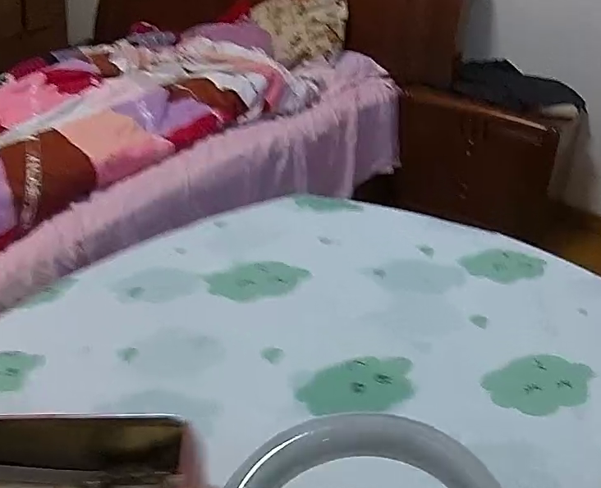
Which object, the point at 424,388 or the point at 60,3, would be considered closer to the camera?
the point at 424,388

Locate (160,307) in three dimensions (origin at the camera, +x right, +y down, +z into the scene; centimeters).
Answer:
(-9.4, 3.9, 33.1)

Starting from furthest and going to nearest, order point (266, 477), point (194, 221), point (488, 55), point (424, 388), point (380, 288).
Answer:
point (488, 55), point (194, 221), point (380, 288), point (424, 388), point (266, 477)

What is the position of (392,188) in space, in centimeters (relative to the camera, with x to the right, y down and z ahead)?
(30.6, -19.5, 169.8)

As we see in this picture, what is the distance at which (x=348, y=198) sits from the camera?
1461mm

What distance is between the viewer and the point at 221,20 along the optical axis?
1843 mm

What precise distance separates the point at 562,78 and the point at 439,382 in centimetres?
167.5

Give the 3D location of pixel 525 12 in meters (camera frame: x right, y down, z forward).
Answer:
(0.734, -0.871, 1.537)

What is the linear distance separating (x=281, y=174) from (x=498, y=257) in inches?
34.59

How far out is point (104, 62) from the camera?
4.623ft

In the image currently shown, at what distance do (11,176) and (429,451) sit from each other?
2.921ft

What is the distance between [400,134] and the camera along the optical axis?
161.4 cm

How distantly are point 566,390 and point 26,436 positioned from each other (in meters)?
0.290

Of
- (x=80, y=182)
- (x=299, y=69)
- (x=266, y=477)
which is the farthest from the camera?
(x=299, y=69)

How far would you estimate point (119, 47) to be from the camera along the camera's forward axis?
164.9cm

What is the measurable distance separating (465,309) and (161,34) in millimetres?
2038

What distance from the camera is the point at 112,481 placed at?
20.9cm

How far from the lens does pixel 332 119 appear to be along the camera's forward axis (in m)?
1.354

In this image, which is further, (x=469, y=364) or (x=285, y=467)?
(x=469, y=364)

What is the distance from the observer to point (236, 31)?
157.4 centimetres

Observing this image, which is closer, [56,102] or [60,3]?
[56,102]

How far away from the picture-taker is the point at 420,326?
30.5 centimetres
